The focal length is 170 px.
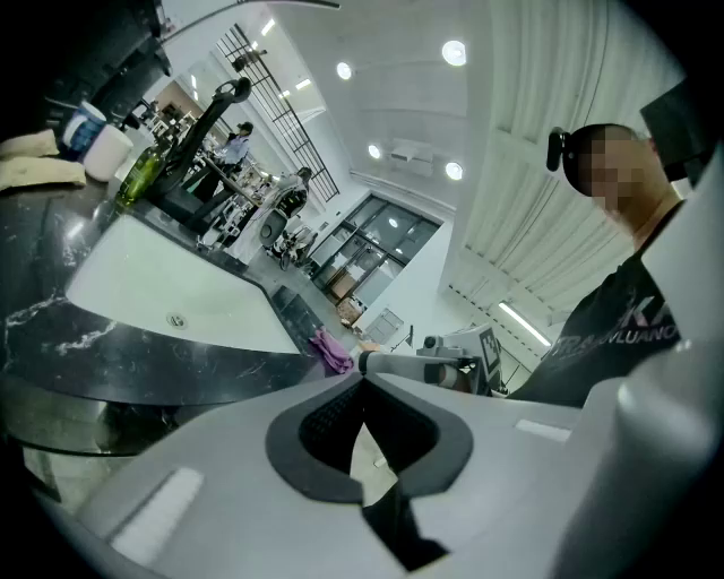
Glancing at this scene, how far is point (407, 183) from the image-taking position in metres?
5.08

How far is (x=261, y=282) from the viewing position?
0.56 meters

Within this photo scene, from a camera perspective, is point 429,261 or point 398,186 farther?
point 398,186

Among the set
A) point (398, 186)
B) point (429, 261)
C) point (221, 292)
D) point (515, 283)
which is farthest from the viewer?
point (398, 186)

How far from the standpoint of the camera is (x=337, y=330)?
3.35m

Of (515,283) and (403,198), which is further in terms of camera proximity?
(403,198)

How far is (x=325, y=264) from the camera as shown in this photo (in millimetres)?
5820

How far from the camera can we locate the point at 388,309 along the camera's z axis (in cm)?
434.7

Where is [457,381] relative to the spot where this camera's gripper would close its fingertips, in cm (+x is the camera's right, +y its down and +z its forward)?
(9.6, 4.6, 4.6)

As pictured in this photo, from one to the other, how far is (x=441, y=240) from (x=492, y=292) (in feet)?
7.22

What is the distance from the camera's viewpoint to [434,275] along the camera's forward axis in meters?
4.19

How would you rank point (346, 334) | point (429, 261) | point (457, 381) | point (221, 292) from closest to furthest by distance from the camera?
point (457, 381), point (221, 292), point (346, 334), point (429, 261)

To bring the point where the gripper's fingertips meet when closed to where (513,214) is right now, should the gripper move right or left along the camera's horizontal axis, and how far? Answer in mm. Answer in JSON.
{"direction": "right", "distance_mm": 1688}

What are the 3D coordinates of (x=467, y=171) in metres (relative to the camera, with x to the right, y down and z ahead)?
(1.047, -1.152, 1.312)

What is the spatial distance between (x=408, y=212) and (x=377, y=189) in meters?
1.49

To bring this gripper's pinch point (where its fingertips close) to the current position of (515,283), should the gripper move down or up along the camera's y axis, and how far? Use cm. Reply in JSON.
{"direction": "up", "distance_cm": 14.3}

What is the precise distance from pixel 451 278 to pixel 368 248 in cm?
292.1

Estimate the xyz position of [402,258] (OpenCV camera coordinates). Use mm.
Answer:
(1279, -942, 5109)

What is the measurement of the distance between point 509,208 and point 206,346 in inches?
95.43

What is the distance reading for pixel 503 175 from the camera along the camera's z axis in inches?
46.59

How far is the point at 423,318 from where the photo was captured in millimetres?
4006

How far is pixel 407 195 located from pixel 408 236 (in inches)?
57.99

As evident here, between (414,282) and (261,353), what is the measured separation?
4360mm

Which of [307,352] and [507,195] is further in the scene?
[507,195]

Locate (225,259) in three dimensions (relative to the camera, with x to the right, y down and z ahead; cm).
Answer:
(-41.2, -9.1, 44.2)

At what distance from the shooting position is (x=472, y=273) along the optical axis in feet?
9.33

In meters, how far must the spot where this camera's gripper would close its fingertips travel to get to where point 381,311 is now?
4.35
